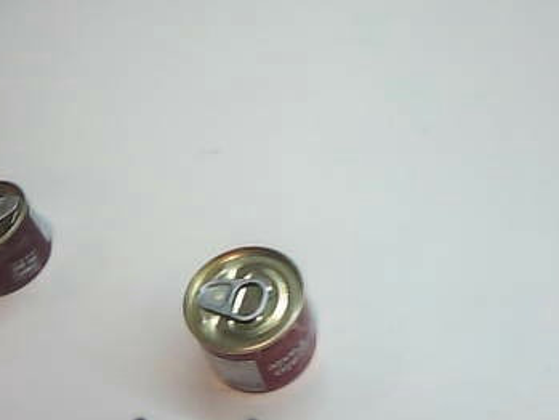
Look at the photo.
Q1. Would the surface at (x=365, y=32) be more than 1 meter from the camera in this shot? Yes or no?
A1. No

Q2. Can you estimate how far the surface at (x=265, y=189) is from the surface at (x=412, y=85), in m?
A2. About 0.118 meters

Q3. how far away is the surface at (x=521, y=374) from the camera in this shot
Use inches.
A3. About 12.3 inches

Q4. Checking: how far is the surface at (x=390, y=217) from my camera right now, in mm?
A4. About 384 millimeters

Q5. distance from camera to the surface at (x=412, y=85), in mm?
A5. About 452 millimeters

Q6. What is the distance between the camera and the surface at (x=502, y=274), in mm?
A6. About 347 millimeters

